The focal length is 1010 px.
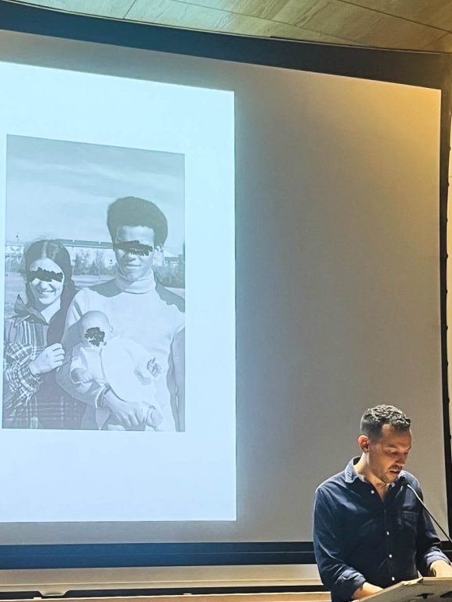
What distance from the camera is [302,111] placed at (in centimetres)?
580

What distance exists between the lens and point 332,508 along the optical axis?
3.36m

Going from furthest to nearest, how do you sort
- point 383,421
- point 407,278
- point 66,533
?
1. point 407,278
2. point 66,533
3. point 383,421

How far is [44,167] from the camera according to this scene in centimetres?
530

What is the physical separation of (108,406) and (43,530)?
0.69 meters

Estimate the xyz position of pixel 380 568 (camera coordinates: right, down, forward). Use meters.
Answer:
(0.52, 0.90, 3.33)

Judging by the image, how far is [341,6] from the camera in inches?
216

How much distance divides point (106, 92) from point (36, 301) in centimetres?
120

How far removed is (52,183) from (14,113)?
40cm

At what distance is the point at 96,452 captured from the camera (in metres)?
5.07

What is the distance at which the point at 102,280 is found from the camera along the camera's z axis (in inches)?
208

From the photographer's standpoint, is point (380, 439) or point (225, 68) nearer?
point (380, 439)

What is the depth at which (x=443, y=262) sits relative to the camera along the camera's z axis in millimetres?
5958

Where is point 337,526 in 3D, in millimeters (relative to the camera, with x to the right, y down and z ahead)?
(375, 759, 3348)

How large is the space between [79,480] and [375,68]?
2944 millimetres

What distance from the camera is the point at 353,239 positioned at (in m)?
5.79

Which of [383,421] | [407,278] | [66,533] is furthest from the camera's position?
[407,278]

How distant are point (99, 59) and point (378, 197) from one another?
175cm

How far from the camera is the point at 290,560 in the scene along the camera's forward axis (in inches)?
209

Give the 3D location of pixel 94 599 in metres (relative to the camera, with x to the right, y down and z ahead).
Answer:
(-0.64, 1.46, 4.88)

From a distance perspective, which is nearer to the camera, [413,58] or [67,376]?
[67,376]

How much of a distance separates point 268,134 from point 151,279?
1.10 meters

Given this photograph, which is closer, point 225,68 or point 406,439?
point 406,439
